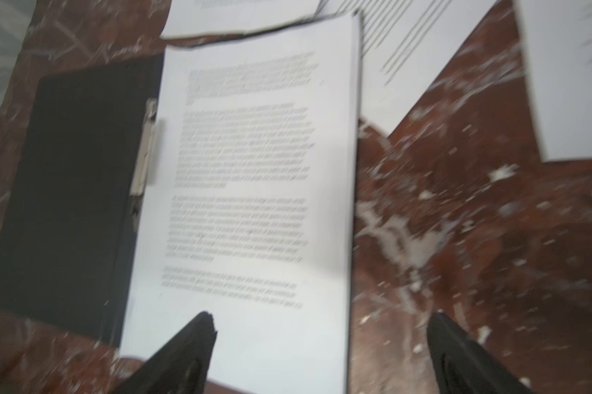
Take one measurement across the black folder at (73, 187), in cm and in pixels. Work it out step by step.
Actual size ≈ 30.5 cm
Edge pixels: (52, 324), (93, 68)
Size in pixels = √((93 − 52)² + (324 − 68)²) = 259 px
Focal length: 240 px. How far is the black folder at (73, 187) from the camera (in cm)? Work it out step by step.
Depth = focal length × actual size / size in pixels = 240 × 30.5 / 259 = 28.3 cm
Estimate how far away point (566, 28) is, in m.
0.166
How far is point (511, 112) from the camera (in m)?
0.168
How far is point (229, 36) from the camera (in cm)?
26.0
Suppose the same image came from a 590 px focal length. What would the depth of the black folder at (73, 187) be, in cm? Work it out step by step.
Depth = focal length × actual size / size in pixels = 590 × 30.5 / 259 = 69.5 cm
